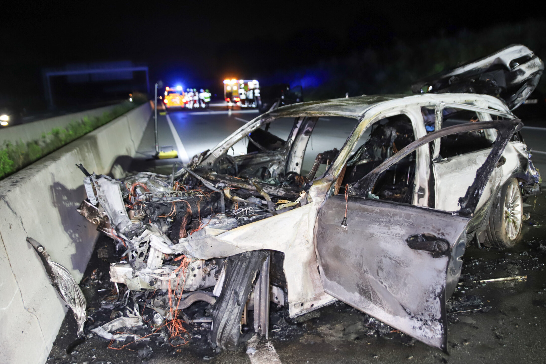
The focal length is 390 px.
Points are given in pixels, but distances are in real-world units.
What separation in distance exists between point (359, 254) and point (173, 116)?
2699cm

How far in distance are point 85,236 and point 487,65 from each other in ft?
19.4

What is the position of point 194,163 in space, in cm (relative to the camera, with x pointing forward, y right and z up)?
(462, -92, 21)

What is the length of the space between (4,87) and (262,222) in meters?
69.1

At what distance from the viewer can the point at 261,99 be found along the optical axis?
30.2 m

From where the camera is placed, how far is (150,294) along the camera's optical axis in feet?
11.8

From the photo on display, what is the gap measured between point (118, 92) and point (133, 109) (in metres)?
62.3

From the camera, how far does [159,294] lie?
336cm

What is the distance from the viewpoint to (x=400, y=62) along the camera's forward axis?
33417mm

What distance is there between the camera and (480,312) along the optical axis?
326 cm

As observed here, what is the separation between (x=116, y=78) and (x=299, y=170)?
6601 cm

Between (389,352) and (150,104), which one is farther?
(150,104)

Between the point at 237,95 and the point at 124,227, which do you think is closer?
the point at 124,227

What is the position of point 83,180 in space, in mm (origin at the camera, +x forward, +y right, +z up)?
(4900, -2372, 24)

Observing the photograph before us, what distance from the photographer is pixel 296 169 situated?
197 inches

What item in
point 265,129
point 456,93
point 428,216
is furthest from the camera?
point 265,129

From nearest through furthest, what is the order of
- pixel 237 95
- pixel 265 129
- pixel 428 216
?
pixel 428 216, pixel 265 129, pixel 237 95

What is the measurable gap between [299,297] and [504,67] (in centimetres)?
484

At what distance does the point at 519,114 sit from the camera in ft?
51.2

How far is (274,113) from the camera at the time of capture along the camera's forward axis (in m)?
4.57

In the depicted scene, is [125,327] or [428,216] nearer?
[428,216]

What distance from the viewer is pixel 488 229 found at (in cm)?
430

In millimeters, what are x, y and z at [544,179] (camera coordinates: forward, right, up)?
(7016, 4859, 52)
